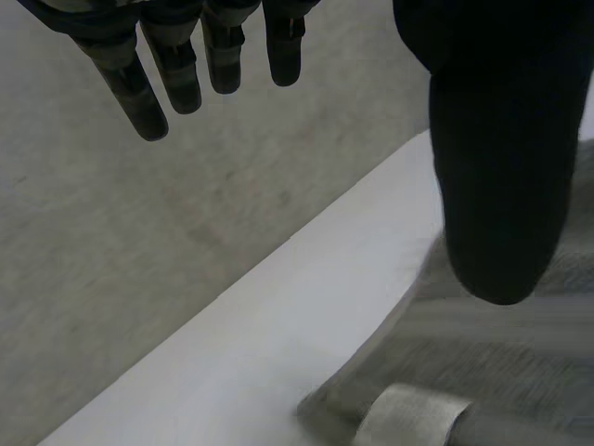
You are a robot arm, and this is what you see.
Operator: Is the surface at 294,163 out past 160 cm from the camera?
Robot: No
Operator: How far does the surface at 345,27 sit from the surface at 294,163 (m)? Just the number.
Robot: 0.368
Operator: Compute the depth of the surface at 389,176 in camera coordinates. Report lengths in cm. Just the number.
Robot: 76.7
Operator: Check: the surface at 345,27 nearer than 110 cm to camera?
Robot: Yes
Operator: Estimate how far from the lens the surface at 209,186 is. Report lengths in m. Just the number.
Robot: 0.658
